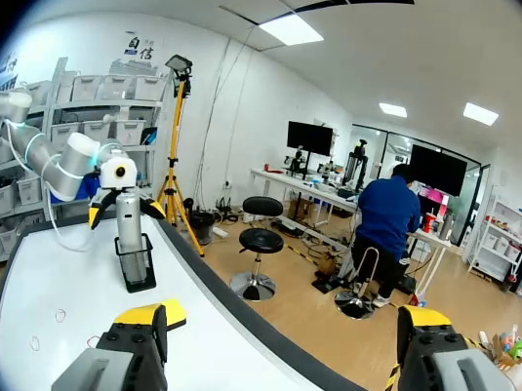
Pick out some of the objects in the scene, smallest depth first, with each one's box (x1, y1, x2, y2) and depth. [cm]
white plastic storage bin: [135, 76, 166, 101], 127.5 cm
white plastic storage bin: [116, 120, 144, 145], 133.9 cm
black round stool: [229, 196, 284, 301], 157.7 cm
yellow tripod: [157, 67, 204, 257], 176.2 cm
black computer monitor: [287, 121, 333, 156], 237.0 cm

